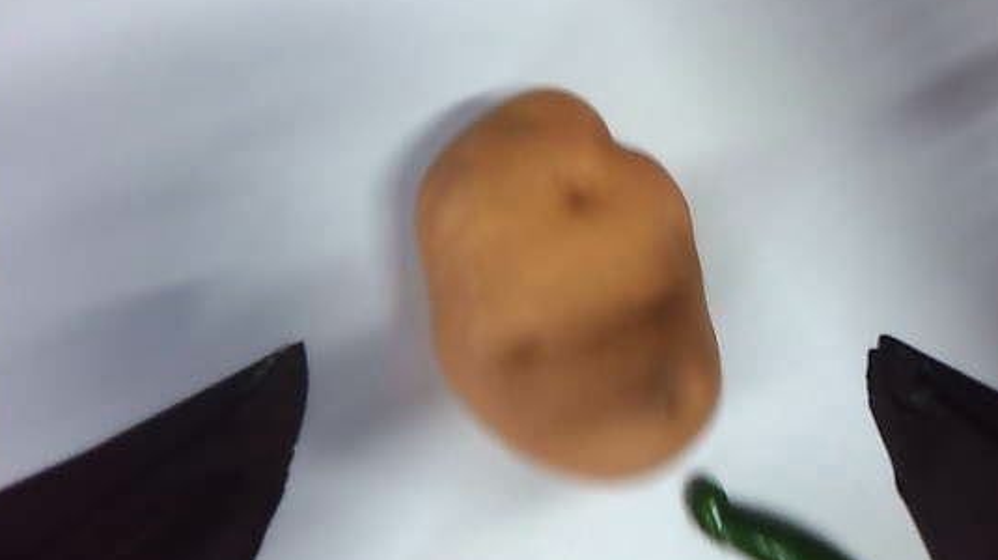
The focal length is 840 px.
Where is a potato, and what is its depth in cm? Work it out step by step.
Position in the image: (566, 280)
Edges: (521, 91), (603, 481)
Apparent size = sqrt((603 - 521)^2 + (481 - 91)^2) = 399 px
Physical size: about 9.1 cm
Depth = focal length * physical size / apparent size = 840 * 9.1 / 399 = 19.2 cm
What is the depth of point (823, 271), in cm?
25.7
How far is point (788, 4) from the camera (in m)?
0.275
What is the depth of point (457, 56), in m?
0.248
